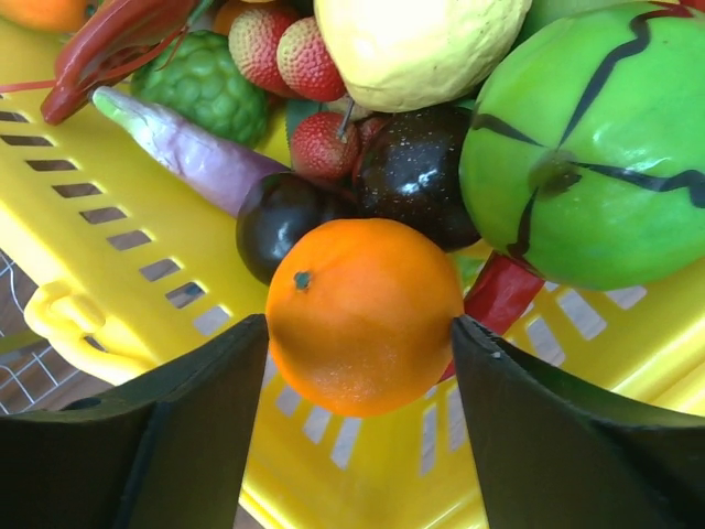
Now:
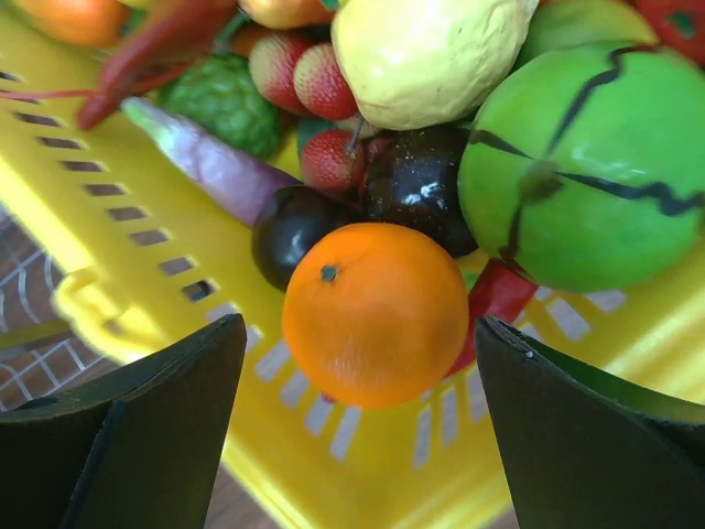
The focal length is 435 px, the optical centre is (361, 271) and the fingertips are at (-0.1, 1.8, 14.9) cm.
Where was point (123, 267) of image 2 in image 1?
[99, 274]
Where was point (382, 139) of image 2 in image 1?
[377, 119]
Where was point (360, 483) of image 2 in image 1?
[365, 493]
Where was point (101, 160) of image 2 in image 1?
[73, 157]
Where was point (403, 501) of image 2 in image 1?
[411, 514]
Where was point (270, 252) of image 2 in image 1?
[255, 247]
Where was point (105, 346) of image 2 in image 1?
[80, 363]
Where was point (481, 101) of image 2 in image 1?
[483, 78]
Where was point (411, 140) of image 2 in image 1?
[406, 124]
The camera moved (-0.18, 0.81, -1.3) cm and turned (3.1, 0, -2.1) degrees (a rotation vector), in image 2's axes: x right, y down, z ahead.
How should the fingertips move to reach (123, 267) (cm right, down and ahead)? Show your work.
Same point in image 1: (99, 274)
Lens distortion: small
Without the rotation = (99, 274) rotated by (-3.1, 0, 2.1) degrees = (98, 288)
Disparity in x = 98 - 123 = -25 px
Pixels from centre = 98 - 361 = -263 px
Depth = (focal length * move right - pixels from centre * move ahead) / disparity = (435 * (-0.18) - (-263) * (-1.3)) / (-25) = (-78.3 - 341.9) / (-25) = -420.2 / (-25) = 16.8 cm
Right of the camera = (x - centre x) * depth / focal length = (123 - 361) * 16.8 / 435 = -9.2 cm
Down from the camera = (y - centre y) * depth / focal length = (267 - 271) * 16.8 / 435 = -0.2 cm
From the fingertips = (right, down, depth) - fingertips = (-9.2, -0.2, 16.8) - (-0.1, 1.8, 14.9) = (-9.1, -2.0, 1.9) cm
Between the fingers? no
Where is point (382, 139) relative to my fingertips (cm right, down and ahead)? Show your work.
Same point in image 1: (377, 119)
Lens distortion: small
Without the rotation = (377, 119) rotated by (-3.1, 0, 2.1) degrees = (382, 146)
Disparity in y = 146 - 139 = 7 px, too small to triangulate
Depth ≈ 24.9 cm
Right of the camera = (x - centre x) * depth / focal length = (382 - 361) * 24.9 / 435 = 1.2 cm
Down from the camera = (y - centre y) * depth / focal length = (139 - 271) * 24.9 / 435 = -7.6 cm
From the fingertips = (right, down, depth) - fingertips = (1.2, -7.6, 24.9) - (-0.1, 1.8, 14.9) = (1.3, -9.4, 10.0) cm
Between the fingers? no
